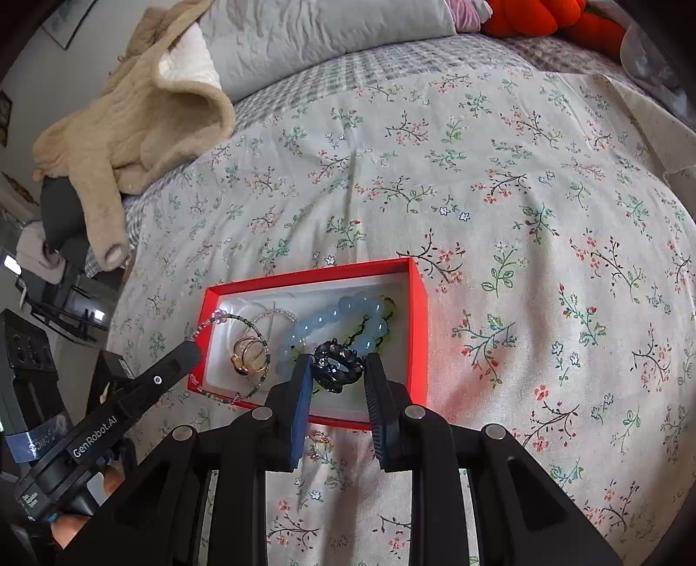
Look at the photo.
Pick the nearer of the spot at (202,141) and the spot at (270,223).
That's the spot at (270,223).

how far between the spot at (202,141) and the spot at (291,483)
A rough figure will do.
About 53 cm.

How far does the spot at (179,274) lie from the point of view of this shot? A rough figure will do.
The camera is 34 cm from the spot at (179,274).

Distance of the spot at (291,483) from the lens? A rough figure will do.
About 18 cm from the camera.

